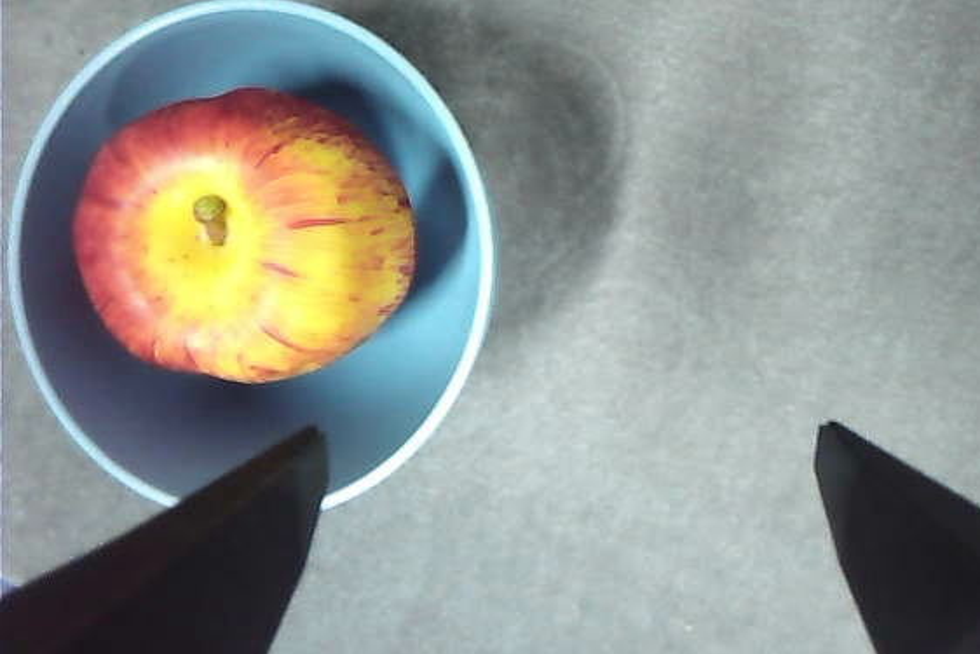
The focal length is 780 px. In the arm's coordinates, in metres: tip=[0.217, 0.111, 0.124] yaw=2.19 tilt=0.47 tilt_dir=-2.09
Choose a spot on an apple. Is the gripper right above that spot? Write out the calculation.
Apple: pixel (246, 234)
Going straight down, the gripper lands at: (648, 385)
Gap right in the image ~ -0.083 m
Gap up in the image ~ 0.037 m
Image right, in the arm's axes = (cos(yaw), sin(yaw)) = (cos(2.19), sin(2.19)) = (-0.580, 0.814)
Image up, in the arm's axes = (-sin(yaw), cos(yaw)) = (-0.814, -0.580)
Move = gap right * image right + gap up * image up = -0.083 * (-0.580, 0.814) + 0.037 * (-0.814, -0.580) = (0.018, -0.089) m
Goal = tip + move = (0.217, 0.111) + (0.018, -0.089) = (0.235, 0.022) m
Distance to move = sqrt(0.018**2 + (-0.089)**2) = 0.091 m
Lined up (within 0.02 m)? 0.091 >= 0.02, so no
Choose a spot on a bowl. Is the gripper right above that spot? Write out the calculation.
Bowl: pixel (403, 388)
Going straight down, the gripper lands at: (648, 385)
Gap right in the image ~ -0.062 m
Gap up in the image ~ 0.000 m
Image right, in the arm's axes = (cos(yaw), sin(yaw)) = (cos(2.19), sin(2.19)) = (-0.580, 0.814)
Image up, in the arm's axes = (-sin(yaw), cos(yaw)) = (-0.814, -0.580)
Move = gap right * image right + gap up * image up = -0.062 * (-0.580, 0.814) + 0.000 * (-0.814, -0.580) = (0.036, -0.050) m
Goal = tip + move = (0.217, 0.111) + (0.036, -0.050) = (0.253, 0.061) m
Distance to move = sqrt(0.036**2 + (-0.050)**2) = 0.062 m
Lined up (within 0.02 m)? 0.062 >= 0.02, so no
